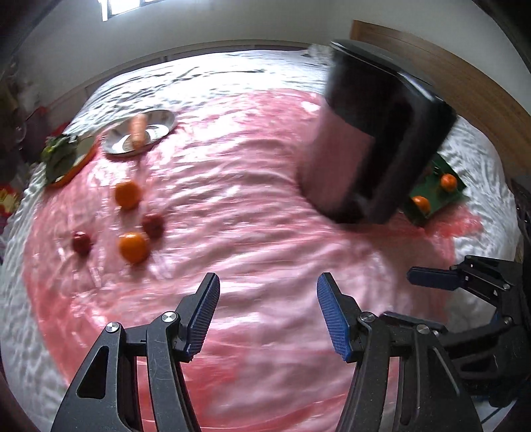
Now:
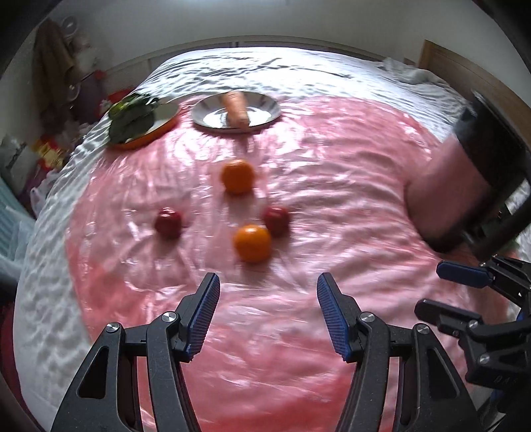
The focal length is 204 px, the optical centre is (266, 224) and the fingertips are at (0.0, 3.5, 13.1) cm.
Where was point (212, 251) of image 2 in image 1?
[109, 259]
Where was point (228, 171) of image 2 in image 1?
[118, 192]
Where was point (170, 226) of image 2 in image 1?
[81, 245]
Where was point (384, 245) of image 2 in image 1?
[253, 228]
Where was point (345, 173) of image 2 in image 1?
[219, 167]
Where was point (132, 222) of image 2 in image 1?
[60, 247]
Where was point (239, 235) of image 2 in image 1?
[120, 242]
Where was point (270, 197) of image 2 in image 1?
[150, 206]
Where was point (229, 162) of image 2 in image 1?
[117, 184]
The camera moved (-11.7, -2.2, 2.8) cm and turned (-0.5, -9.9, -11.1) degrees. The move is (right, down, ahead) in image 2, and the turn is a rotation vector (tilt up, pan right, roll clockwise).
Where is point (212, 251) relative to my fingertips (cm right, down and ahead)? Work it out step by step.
Same point in image 1: (109, 259)
Lens distortion: too large to triangulate
Estimated depth ≈ 21.5 cm
Right of the camera ≈ -5.8 cm
Down from the camera ≈ 3.0 cm
Offset = (right, down, depth) - fingertips = (-5.8, 3.0, 21.5) - (0.0, 3.5, 13.1) = (-5.8, -0.5, 8.4) cm
Between the fingers? no
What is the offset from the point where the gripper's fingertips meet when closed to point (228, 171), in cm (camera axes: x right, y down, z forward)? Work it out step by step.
Same point in image 1: (118, 192)
Lens distortion: too large to triangulate
Estimated depth ≈ 24.4 cm
Right of the camera ≈ -4.7 cm
Down from the camera ≈ -6.5 cm
Offset = (right, down, depth) - fingertips = (-4.7, -6.5, 24.4) - (0.0, 3.5, 13.1) = (-4.7, -10.0, 11.3) cm
Between the fingers? no
